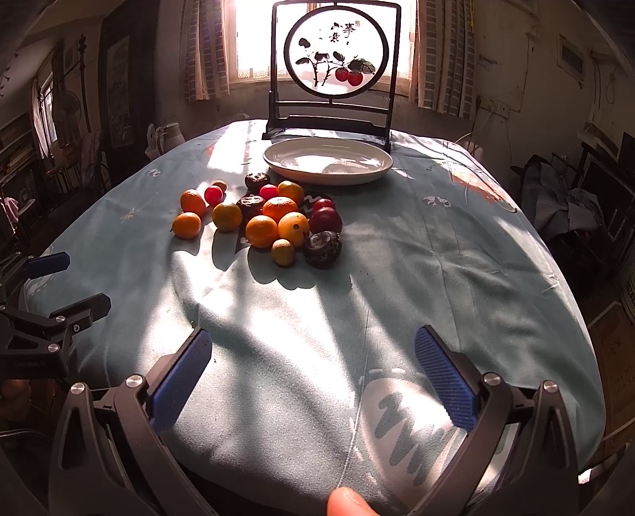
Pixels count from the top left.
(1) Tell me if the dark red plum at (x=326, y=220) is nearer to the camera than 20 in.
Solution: Yes
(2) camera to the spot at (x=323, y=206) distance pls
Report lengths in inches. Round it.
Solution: 13 in
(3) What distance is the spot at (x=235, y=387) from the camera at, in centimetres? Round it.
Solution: 15 cm
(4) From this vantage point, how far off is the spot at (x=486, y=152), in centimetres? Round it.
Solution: 101 cm
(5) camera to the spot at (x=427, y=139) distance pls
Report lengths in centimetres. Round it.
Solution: 71 cm
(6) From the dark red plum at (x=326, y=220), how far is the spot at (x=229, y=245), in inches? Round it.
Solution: 5 in
